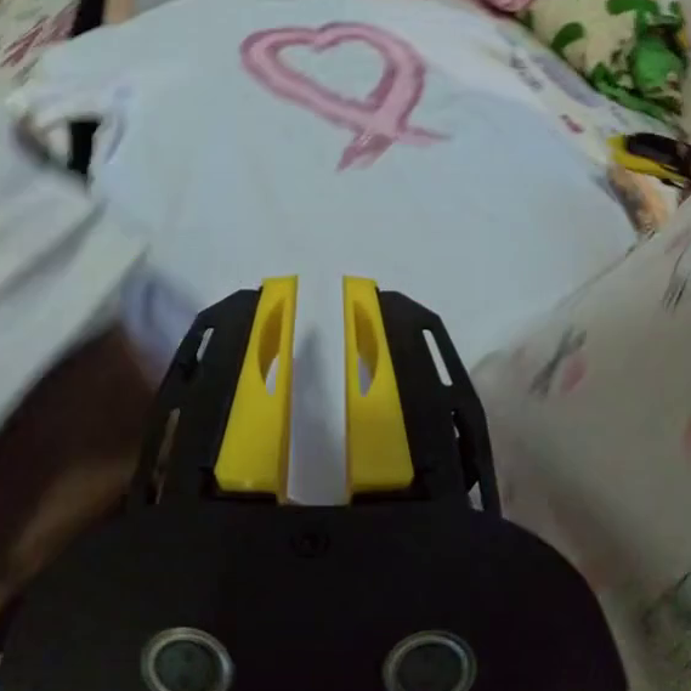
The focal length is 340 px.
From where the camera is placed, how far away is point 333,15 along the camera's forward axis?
1.300 feet

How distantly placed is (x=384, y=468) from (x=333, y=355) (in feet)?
0.677

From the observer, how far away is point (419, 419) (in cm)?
7.9

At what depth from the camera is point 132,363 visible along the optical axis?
192mm

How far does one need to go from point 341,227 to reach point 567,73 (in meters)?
0.817

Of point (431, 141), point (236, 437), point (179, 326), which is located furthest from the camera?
point (431, 141)

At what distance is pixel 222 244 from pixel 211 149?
11.7 centimetres

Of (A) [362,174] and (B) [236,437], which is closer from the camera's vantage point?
(B) [236,437]

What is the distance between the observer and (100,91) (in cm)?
27.7

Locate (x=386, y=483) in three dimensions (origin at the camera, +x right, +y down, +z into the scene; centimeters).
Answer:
(0.9, 2.9, 6.9)

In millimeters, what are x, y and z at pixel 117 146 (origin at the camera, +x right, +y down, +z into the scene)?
(-248, -204, 271)

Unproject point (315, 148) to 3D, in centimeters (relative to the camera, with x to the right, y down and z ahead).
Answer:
(-3.0, -20.4, 31.4)

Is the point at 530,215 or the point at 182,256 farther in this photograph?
the point at 530,215

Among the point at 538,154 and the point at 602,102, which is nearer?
the point at 538,154

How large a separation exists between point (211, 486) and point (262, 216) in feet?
0.879

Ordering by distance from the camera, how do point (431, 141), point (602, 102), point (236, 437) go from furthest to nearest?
point (602, 102) > point (431, 141) > point (236, 437)

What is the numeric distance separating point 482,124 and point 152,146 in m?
0.433

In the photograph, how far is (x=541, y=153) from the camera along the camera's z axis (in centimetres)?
40.9

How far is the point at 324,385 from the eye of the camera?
0.887 ft

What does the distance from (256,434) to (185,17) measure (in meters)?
0.640

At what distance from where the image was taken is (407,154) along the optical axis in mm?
341

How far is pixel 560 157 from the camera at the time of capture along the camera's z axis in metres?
0.424

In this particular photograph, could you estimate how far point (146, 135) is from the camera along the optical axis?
0.281 metres
